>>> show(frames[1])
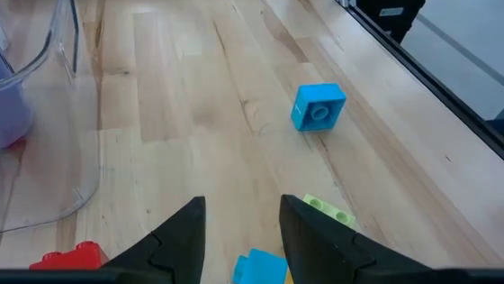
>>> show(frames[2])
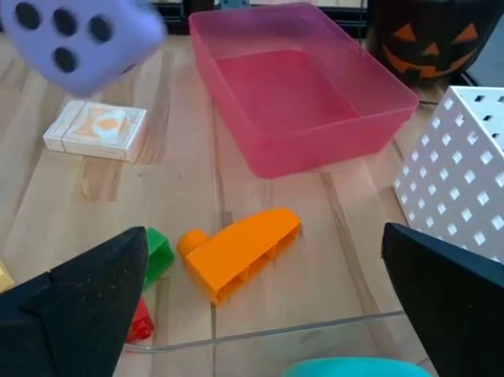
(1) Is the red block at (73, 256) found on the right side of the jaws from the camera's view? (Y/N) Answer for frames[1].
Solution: N
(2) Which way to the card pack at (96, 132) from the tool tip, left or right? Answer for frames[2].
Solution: left
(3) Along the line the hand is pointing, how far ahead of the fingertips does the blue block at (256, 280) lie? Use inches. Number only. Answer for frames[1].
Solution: 0.4
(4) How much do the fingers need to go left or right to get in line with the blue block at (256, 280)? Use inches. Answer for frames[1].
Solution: 0.3 right
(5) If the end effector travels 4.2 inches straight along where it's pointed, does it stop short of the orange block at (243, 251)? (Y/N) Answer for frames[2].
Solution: Y
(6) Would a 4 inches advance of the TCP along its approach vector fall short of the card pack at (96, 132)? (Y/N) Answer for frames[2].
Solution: Y
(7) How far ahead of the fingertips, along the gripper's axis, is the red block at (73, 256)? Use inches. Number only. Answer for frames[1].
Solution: 0.7
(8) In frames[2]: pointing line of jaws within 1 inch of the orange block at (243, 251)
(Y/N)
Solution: N
